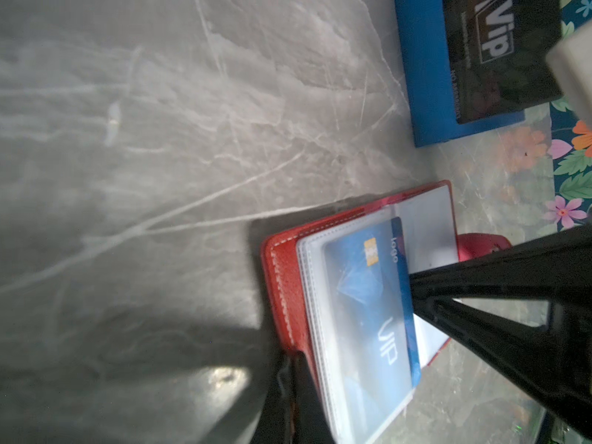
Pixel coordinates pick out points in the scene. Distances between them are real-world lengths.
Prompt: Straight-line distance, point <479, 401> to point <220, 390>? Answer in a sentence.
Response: The Euclidean distance from point <479, 401> to point <220, 390> measures 0.240m.

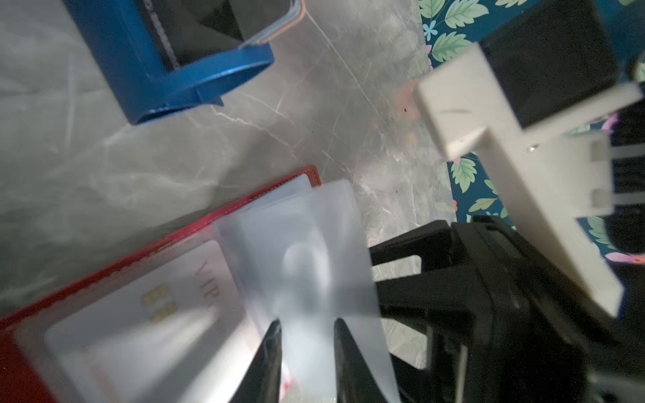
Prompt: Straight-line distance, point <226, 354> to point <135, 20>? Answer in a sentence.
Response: The Euclidean distance from point <226, 354> to point <135, 20> measures 0.130m.

